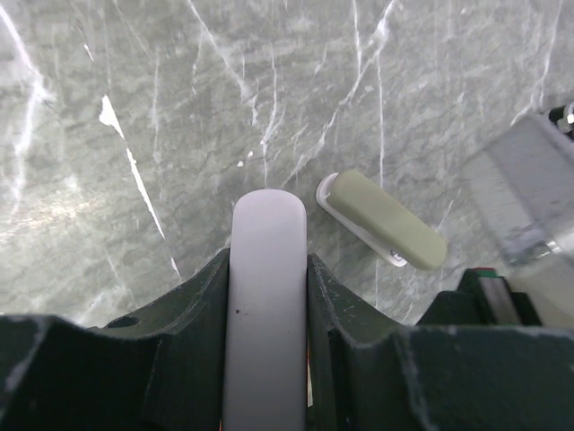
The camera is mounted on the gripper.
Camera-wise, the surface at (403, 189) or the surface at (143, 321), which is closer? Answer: surface at (143, 321)
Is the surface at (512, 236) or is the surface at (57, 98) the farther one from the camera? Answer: surface at (57, 98)
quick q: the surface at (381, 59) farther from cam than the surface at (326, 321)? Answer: Yes.
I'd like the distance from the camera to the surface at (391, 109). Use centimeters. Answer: 30.7
